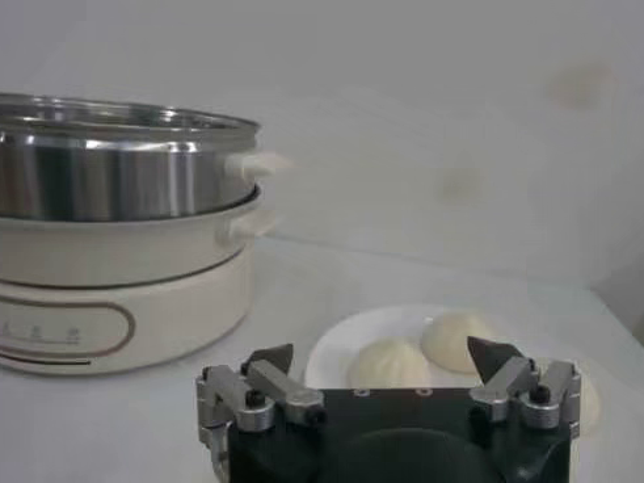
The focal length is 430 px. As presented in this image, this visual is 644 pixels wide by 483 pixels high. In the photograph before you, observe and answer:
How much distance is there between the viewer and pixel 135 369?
1.387 ft

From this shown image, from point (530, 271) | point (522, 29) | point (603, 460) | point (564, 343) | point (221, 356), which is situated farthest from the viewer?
point (530, 271)

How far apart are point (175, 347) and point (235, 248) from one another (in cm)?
11.0

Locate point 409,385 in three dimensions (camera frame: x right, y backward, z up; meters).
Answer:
(0.077, -0.369, -0.125)

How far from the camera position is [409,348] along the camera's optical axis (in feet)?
1.313

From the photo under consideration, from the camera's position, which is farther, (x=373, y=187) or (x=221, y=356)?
(x=373, y=187)

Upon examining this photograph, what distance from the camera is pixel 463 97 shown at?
0.655 metres

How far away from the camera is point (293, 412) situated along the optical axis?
0.149 m

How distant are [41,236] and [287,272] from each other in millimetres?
362

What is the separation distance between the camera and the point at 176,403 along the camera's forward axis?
38.5 centimetres

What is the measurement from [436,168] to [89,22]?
25.09 inches

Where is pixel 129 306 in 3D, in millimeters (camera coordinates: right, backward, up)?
(-165, -387, -56)

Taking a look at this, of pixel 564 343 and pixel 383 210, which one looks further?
pixel 383 210

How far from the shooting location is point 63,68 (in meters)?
0.809

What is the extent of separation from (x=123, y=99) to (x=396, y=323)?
0.622 m

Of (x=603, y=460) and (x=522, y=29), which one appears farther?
(x=522, y=29)

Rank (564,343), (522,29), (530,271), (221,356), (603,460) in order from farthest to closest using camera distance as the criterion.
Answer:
(530,271)
(522,29)
(564,343)
(221,356)
(603,460)

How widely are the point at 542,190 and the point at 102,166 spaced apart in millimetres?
614

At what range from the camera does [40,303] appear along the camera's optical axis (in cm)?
36.8

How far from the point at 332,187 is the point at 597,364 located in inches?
18.47

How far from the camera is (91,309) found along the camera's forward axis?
37.7 centimetres

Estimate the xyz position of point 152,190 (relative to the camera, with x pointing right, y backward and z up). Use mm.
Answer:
(-138, -368, 41)

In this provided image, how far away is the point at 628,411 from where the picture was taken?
393 mm
